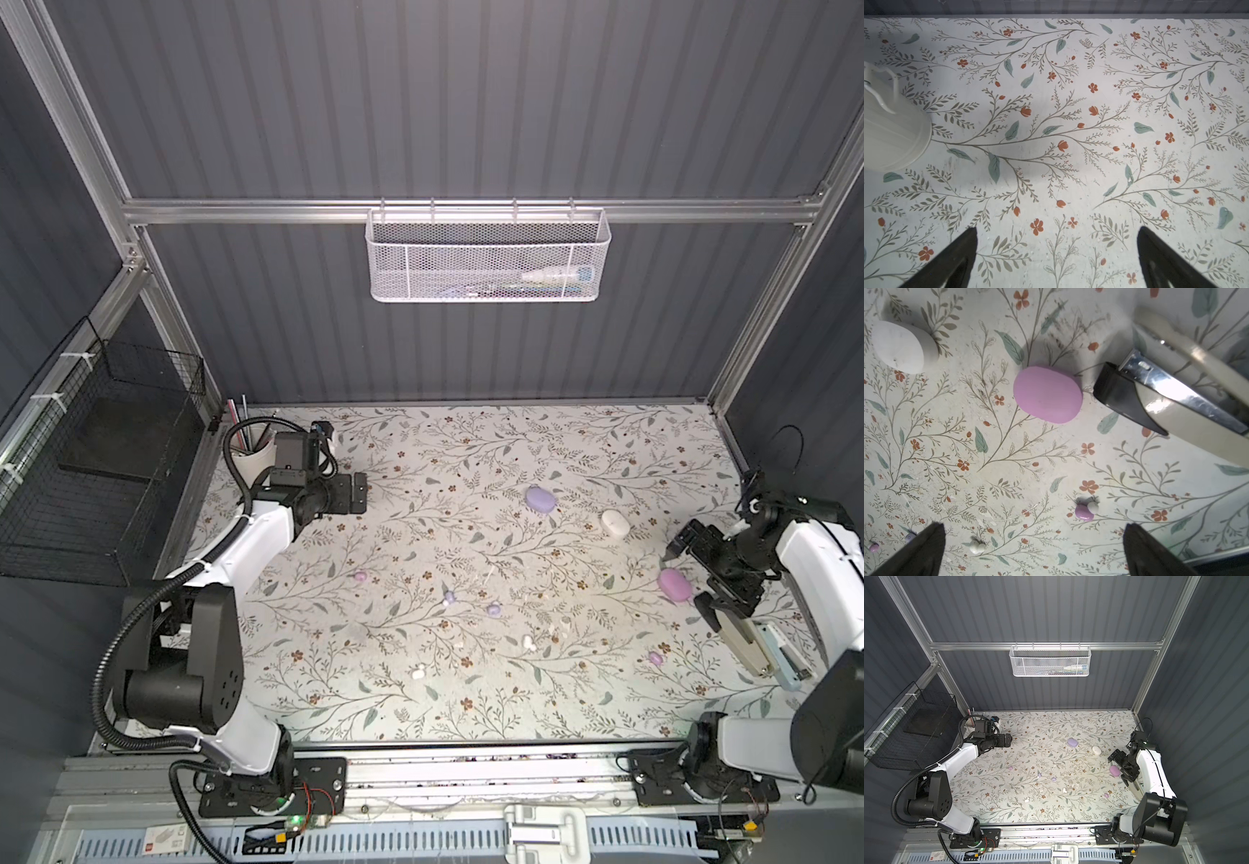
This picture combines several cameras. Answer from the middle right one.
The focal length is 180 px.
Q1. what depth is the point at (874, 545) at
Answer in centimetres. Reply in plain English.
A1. The point at (874, 545) is at a depth of 39.3 centimetres.

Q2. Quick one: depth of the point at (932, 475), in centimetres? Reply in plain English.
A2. The point at (932, 475) is at a depth of 25.7 centimetres.

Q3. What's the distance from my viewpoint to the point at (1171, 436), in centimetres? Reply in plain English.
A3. Along the camera's viewing axis, the point at (1171, 436) is 17.5 centimetres out.

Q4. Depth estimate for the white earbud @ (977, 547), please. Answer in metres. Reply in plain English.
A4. Relative to the camera, the white earbud @ (977, 547) sits at a depth of 0.295 metres.

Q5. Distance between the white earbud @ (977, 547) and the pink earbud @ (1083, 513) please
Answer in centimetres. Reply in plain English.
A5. A straight line from the white earbud @ (977, 547) to the pink earbud @ (1083, 513) would be 20.3 centimetres long.

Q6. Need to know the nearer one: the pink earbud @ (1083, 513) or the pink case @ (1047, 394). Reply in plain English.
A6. Comparing the pink earbud @ (1083, 513) with the pink case @ (1047, 394), the nearer to the camera is the pink case.

